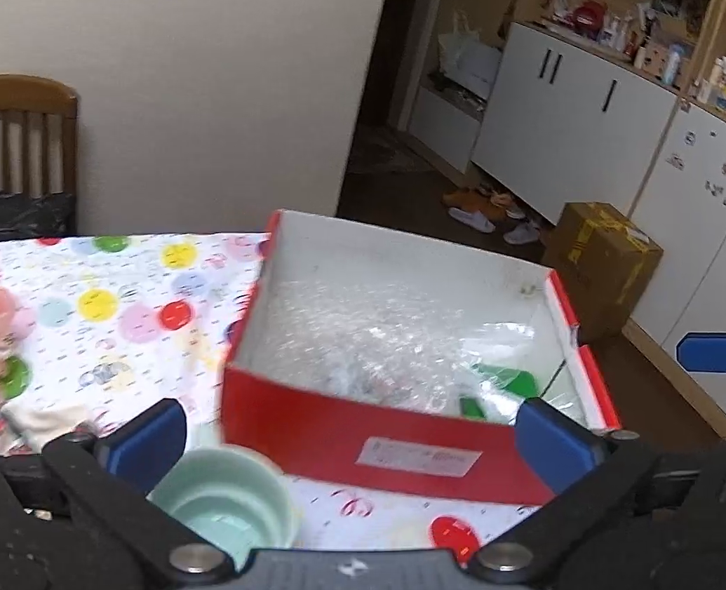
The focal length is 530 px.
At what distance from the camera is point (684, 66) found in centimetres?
162.0

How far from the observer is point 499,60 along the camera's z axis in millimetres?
2499

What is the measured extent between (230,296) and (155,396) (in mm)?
151

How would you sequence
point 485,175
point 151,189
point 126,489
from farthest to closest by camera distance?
1. point 485,175
2. point 151,189
3. point 126,489

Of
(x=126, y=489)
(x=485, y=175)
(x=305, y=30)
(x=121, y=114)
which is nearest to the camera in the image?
(x=126, y=489)

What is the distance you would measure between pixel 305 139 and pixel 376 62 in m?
1.897

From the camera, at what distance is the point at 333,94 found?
128.4 centimetres

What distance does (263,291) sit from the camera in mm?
419

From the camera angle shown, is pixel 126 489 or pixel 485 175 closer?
pixel 126 489

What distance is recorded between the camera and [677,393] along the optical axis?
174.6cm

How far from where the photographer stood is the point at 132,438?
102 millimetres

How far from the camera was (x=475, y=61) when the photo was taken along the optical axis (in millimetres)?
2650

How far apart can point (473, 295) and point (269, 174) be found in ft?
3.134

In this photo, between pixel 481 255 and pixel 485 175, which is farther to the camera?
pixel 485 175

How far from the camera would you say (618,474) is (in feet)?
0.251

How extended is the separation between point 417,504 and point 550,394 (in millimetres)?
161

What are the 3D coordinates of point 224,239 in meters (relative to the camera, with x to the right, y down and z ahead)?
(-0.162, -0.064, 0.596)

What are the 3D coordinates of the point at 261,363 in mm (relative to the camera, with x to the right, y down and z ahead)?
(-82, 56, 419)

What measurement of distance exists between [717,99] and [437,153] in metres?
1.662

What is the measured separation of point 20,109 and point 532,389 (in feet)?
3.519

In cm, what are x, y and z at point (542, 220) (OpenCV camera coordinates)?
(89.3, -36.4, 248.6)

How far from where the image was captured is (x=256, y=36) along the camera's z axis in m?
1.095

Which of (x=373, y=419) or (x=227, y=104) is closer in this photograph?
(x=373, y=419)
